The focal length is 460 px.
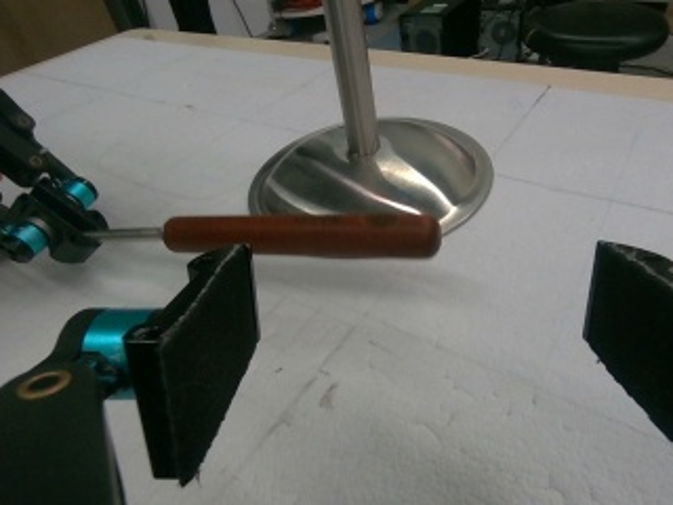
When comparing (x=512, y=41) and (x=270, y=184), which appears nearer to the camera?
(x=270, y=184)

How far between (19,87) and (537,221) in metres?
0.577

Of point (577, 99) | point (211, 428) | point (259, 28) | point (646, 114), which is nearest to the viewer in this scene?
point (211, 428)

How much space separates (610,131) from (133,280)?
0.290m

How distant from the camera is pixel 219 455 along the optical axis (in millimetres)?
161

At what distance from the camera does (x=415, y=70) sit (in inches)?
15.52

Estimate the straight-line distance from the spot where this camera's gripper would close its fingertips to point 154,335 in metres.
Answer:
0.062

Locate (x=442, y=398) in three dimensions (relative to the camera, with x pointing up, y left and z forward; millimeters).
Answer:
(-52, -38, 160)

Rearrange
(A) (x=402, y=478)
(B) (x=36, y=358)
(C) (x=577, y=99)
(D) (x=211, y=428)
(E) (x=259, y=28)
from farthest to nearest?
(E) (x=259, y=28)
(C) (x=577, y=99)
(B) (x=36, y=358)
(A) (x=402, y=478)
(D) (x=211, y=428)

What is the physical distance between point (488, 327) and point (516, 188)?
9.9 centimetres

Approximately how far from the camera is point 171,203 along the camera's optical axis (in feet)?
0.966

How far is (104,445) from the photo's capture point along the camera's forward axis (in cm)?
5.2

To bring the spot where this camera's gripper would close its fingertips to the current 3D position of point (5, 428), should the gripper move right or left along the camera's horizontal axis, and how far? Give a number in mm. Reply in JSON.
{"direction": "left", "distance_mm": 56}

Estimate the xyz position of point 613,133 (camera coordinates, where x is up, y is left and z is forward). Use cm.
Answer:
(7.4, -17.1, 26.9)

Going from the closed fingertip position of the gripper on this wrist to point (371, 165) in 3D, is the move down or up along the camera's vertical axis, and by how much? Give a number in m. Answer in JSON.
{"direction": "up", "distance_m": 0.059}

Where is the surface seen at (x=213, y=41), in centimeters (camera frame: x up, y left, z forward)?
(26.2, 15.1, 57.6)

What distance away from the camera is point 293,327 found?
199mm

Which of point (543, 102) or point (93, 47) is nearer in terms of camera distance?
point (543, 102)

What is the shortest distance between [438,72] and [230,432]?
0.332 m

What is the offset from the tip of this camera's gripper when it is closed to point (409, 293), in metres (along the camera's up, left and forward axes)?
(-0.010, -0.015, 0.090)

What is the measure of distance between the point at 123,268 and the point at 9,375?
69 millimetres

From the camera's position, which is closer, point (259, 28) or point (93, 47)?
point (93, 47)

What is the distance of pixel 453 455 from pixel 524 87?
0.289m

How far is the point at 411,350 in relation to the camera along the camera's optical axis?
7.01 inches

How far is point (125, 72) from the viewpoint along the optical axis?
52.1 centimetres

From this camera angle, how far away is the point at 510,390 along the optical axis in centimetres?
15.7

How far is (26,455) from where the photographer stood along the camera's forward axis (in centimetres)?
5.2
